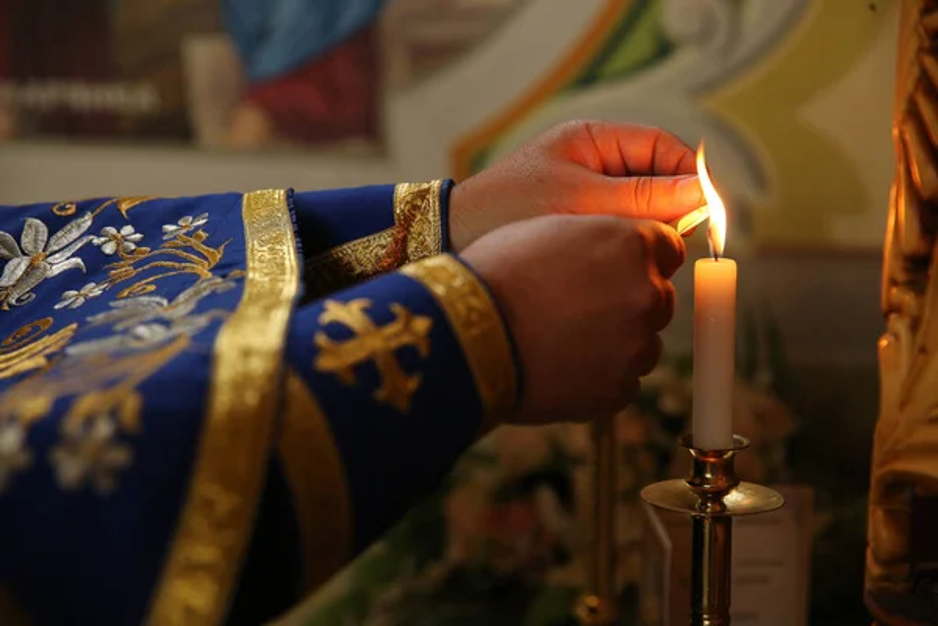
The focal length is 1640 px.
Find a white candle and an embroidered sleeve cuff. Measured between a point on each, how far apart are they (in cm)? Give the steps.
White candle: at (715, 330), depth ~ 82.6 cm
Embroidered sleeve cuff: at (390, 393), depth ~ 72.0 cm
Gap across the image ~ 16.1 cm
Depth gap = 82.6 - 72.0 = 10.6 cm
Straight-line distance = sqrt(gap across the image**2 + depth gap**2) = sqrt(16.1**2 + 10.6**2) = 19.3 cm
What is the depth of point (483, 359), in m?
0.743
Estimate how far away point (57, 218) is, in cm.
99.5
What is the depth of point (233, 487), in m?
0.685
